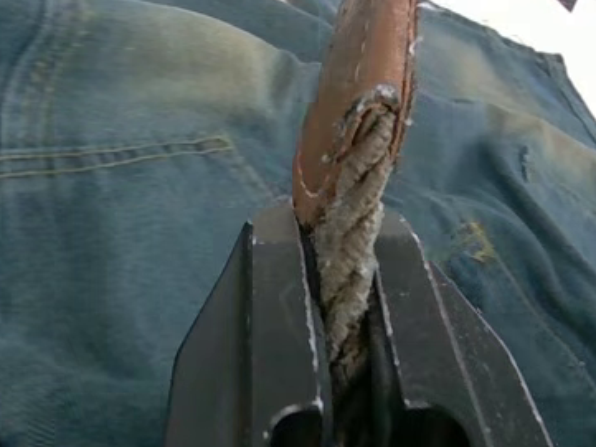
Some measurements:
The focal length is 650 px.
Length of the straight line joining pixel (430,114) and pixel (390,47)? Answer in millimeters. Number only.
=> 272
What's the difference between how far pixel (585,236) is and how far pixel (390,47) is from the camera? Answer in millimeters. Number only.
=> 275
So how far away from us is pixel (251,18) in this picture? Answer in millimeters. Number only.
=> 309
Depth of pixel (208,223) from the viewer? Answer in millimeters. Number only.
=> 207
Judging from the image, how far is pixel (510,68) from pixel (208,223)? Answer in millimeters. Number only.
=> 340
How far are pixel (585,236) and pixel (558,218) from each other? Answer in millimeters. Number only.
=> 20
